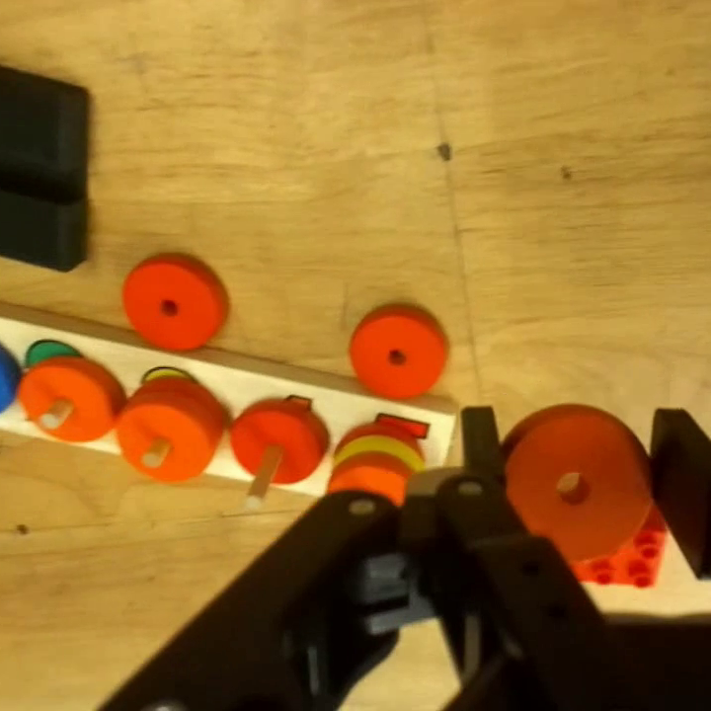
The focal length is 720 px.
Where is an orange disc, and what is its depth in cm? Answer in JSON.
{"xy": [72, 396], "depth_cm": 27.5}
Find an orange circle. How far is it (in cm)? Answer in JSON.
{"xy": [173, 289], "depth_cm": 26.7}
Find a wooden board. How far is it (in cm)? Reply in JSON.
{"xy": [243, 378], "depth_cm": 28.1}
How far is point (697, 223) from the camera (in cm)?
25.5
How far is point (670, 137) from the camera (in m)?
0.242
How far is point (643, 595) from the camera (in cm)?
34.3
